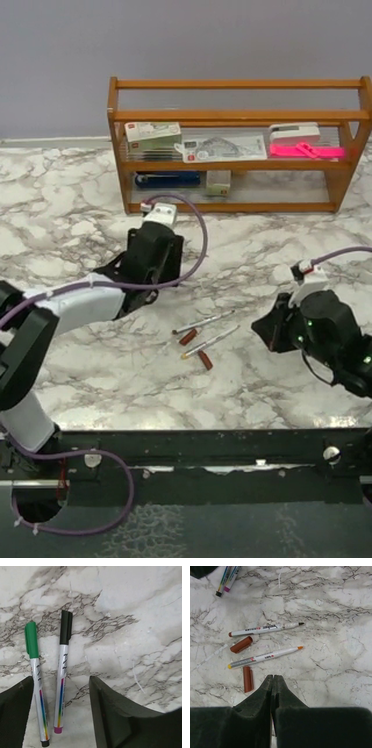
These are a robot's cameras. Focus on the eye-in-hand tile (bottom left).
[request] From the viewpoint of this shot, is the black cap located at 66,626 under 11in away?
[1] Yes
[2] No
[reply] 1
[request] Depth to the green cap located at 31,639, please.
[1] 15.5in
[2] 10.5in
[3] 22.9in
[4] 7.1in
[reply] 4
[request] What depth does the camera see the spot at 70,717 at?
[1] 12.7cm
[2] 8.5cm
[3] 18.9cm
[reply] 3
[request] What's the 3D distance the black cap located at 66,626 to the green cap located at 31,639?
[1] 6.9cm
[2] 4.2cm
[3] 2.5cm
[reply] 2
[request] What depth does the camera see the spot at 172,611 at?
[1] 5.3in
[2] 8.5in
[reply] 2
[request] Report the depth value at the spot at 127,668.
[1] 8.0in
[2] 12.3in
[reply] 1
